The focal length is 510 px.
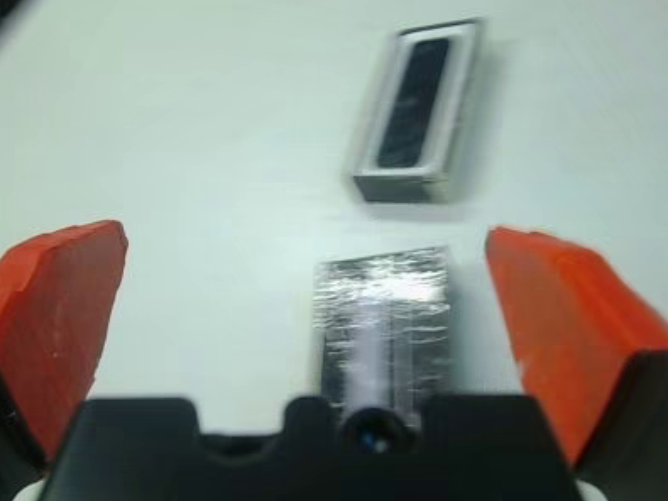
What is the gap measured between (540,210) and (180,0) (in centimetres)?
37.1

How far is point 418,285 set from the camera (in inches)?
8.36

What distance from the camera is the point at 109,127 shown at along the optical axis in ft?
1.26

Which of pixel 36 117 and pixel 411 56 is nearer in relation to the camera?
pixel 411 56

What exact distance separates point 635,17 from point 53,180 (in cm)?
38.3

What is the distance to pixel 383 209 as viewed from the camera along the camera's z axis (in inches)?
10.55

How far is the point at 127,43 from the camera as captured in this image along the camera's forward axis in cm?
44.4

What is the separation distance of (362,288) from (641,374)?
0.486ft

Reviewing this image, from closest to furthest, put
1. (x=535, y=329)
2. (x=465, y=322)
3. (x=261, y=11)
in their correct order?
(x=535, y=329)
(x=465, y=322)
(x=261, y=11)

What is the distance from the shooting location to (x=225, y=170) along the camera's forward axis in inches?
12.61

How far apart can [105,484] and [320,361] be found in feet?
0.53

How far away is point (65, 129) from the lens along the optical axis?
0.40m

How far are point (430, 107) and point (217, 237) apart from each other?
0.14 metres

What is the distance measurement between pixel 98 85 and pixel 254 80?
0.505ft

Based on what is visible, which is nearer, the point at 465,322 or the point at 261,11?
the point at 465,322

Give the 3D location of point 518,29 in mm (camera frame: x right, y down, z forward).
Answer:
(105, -125, 305)

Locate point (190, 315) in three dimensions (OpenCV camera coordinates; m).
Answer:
(-0.077, 0.035, 0.267)

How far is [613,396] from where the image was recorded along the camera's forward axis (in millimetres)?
77

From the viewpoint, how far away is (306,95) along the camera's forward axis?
0.33m

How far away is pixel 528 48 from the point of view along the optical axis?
295 mm

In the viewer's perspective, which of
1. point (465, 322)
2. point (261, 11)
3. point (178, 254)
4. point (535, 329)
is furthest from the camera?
point (261, 11)

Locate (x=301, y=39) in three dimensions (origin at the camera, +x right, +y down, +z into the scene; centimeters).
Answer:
(-2.3, -14.6, 36.5)
